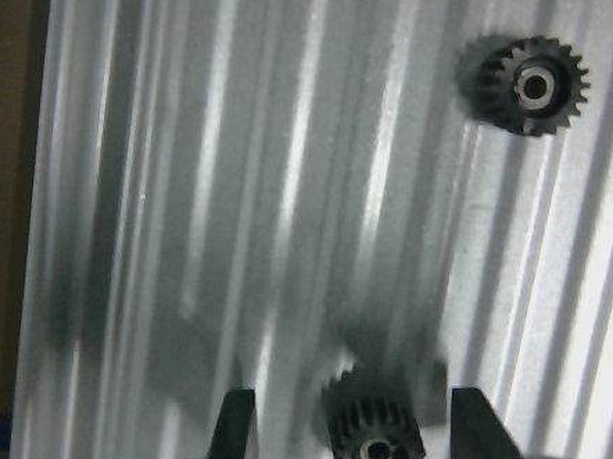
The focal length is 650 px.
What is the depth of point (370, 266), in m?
0.15
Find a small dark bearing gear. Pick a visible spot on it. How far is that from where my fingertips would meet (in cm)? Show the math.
Where the fingertips would meet: at (352, 426), depth ≈ 16.0 cm
Small dark bearing gear: at (529, 86), depth ≈ 14.0 cm
Forward = object depth - fingertip depth = 14.0 - 16.0 = -2.0 cm
Right of the fingertips ≈ 3.7 cm
Down from the fingertips ≈ -8.1 cm
Total distance = sqrt(forward^2 + right^2 + down^2) = sqrt((-2.0)^2 + 3.7^2 + (-8.1)^2) = 9.1 cm
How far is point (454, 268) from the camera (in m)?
0.15
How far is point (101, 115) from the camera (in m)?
0.15
